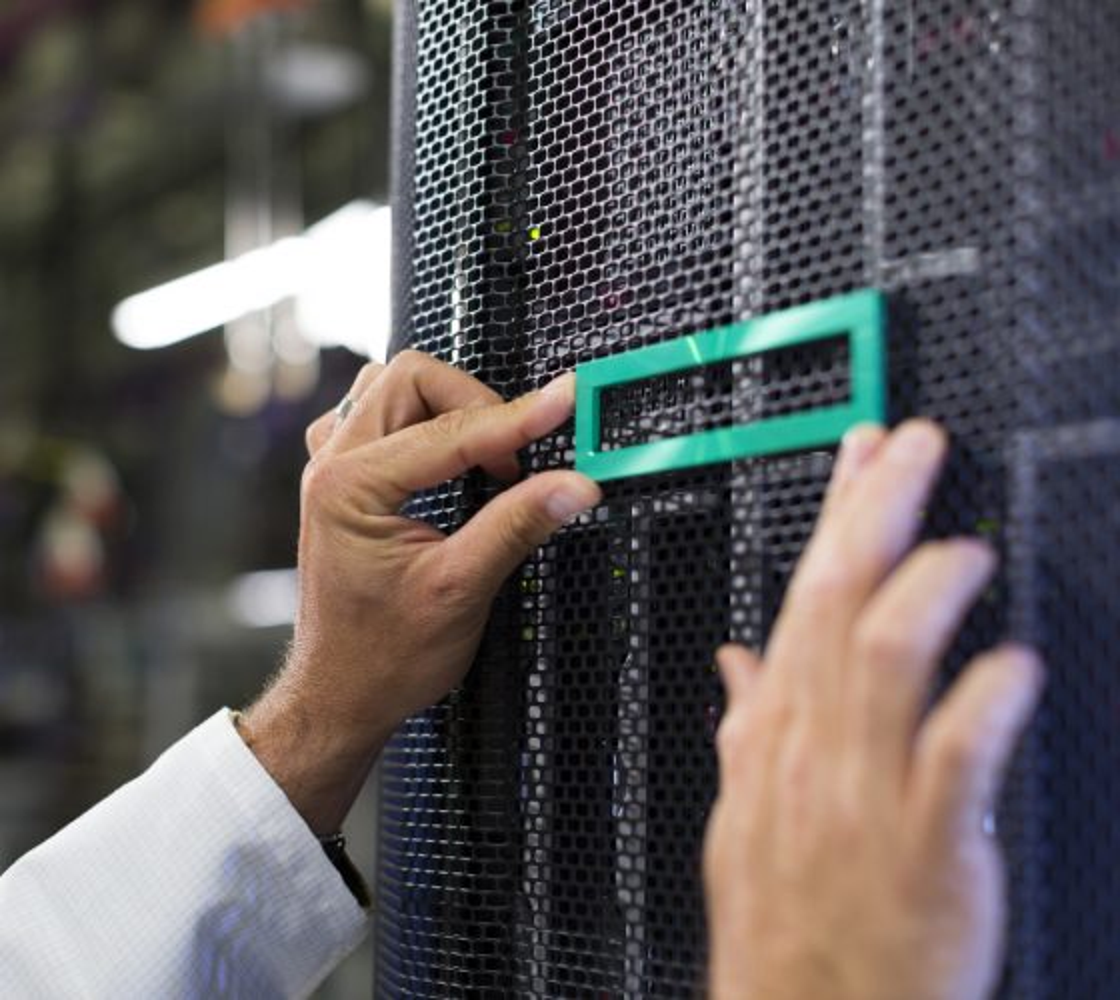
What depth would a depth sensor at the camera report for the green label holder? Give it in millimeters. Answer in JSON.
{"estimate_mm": 930}
